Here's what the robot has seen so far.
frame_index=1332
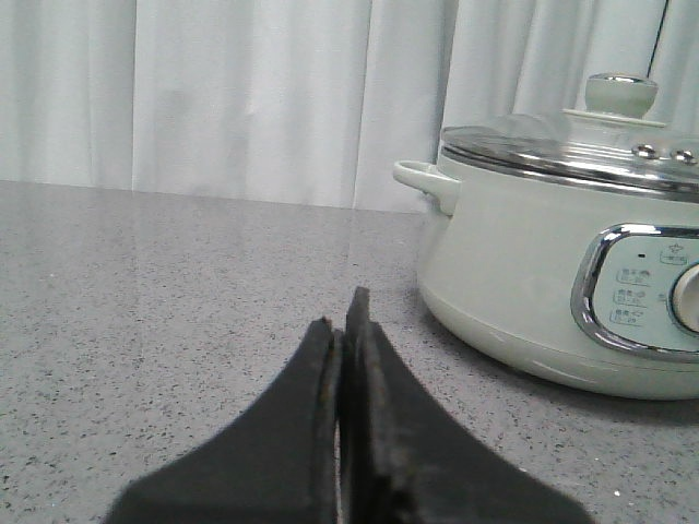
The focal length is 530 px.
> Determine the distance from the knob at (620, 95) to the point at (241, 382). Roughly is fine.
12 inches
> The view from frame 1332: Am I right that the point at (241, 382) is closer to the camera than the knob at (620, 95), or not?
Yep
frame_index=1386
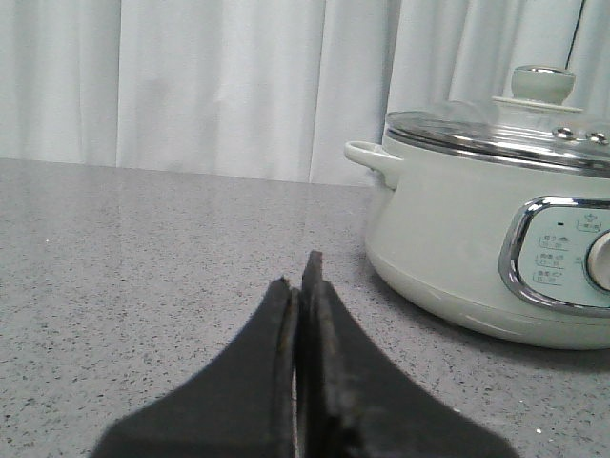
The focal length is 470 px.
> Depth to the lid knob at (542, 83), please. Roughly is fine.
14 inches
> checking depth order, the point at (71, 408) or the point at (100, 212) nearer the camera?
The point at (71, 408)
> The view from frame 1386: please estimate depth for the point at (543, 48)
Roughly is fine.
29 inches
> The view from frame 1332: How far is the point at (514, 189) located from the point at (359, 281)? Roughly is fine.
8 inches
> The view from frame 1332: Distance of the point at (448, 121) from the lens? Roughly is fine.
30 inches
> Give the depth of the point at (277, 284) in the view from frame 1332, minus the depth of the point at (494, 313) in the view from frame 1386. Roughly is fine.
6 inches
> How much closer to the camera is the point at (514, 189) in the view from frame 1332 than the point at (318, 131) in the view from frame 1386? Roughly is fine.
18 inches
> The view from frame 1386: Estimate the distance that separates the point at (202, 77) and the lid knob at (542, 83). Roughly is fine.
20 inches
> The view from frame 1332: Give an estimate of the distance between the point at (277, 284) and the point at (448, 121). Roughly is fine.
16 inches
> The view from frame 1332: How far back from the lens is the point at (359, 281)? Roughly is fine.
20 inches
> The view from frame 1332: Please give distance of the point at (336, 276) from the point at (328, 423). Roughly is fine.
16 inches
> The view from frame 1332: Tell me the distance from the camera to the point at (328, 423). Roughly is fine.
3 inches
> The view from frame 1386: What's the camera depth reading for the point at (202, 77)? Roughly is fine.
29 inches
